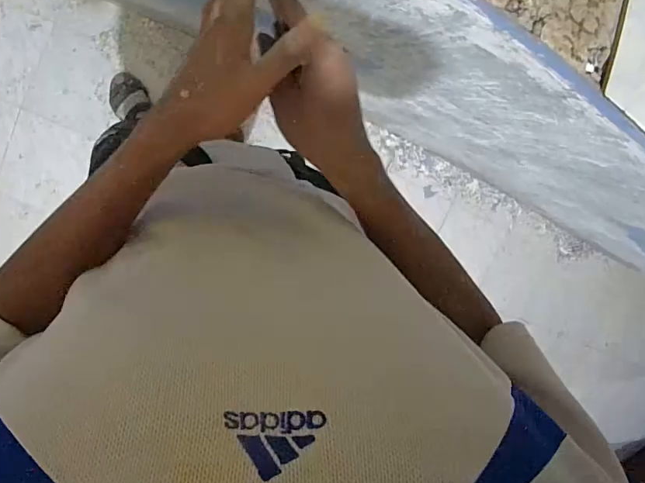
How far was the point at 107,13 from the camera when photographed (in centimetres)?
127.7

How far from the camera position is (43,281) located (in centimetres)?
30.6

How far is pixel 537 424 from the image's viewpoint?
0.770ft

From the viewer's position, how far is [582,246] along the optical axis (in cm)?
194.6

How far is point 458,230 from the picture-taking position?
180.0 cm

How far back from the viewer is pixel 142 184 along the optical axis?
314 millimetres

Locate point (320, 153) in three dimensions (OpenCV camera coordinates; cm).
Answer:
(-0.1, -6.5, 35.1)

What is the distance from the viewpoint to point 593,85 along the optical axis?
0.362 meters

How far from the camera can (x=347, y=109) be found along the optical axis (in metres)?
0.349

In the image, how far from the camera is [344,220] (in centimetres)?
36.7
